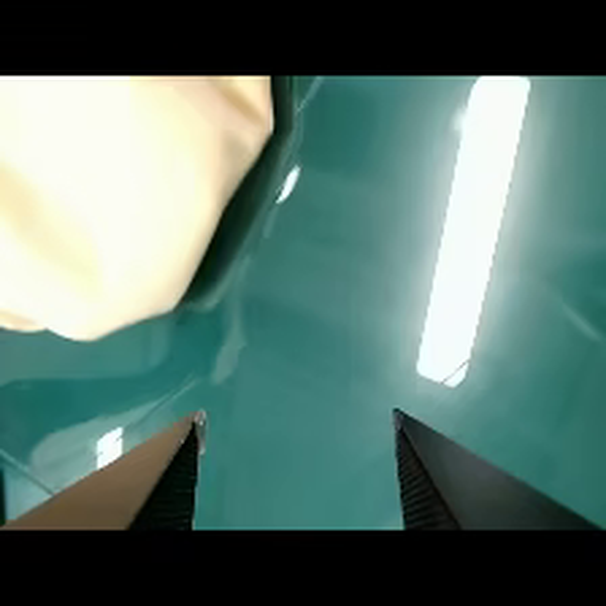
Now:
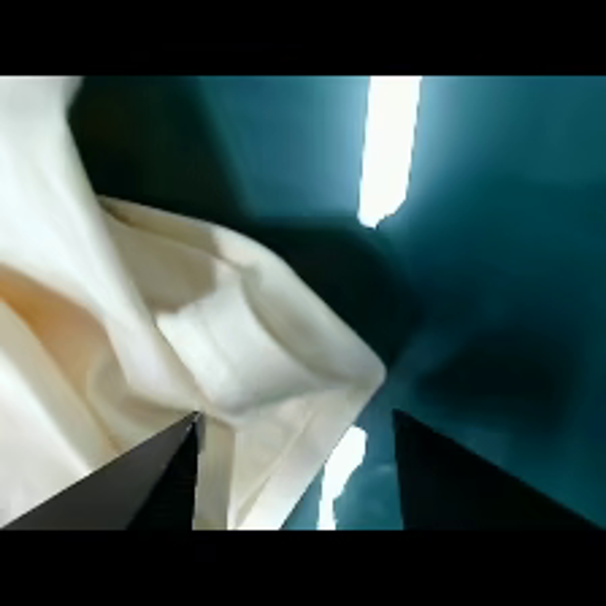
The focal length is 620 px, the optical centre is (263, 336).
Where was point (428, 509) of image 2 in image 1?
on the gripper
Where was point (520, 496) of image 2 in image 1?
on the gripper
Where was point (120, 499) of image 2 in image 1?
on the gripper
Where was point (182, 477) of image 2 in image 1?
on the gripper
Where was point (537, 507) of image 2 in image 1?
on the gripper
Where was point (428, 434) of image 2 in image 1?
on the gripper
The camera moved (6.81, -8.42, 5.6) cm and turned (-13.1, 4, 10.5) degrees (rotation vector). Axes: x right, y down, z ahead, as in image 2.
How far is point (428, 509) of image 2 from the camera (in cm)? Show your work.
Same point in image 1: it moves with the camera, so can't triangulate
Depth ≈ 13.4 cm
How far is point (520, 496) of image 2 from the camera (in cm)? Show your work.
Same point in image 1: it moves with the camera, so can't triangulate
Depth ≈ 11.3 cm
